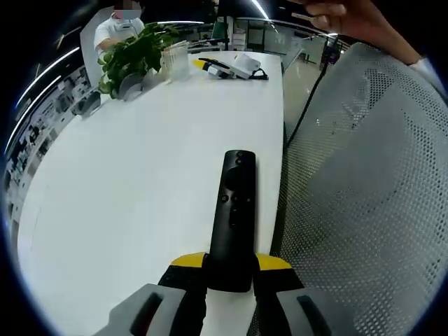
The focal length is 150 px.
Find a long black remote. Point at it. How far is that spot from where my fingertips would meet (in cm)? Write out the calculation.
Where the fingertips would meet: pixel (229, 236), depth ≈ 12.4 cm
Long black remote: pixel (229, 260), depth ≈ 10.6 cm
Forward = object depth − fingertip depth = 10.6 − 12.4 = -1.8 cm
Right of the fingertips ≈ 0.0 cm
Down from the fingertips ≈ 1.5 cm
Straight-line distance = √(forward² + right² + down²) = √((-1.8)² + 0.0² + 1.5²) = 2.3 cm
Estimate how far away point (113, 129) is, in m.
0.253
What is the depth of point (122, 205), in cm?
14.8
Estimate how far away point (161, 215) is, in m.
0.144
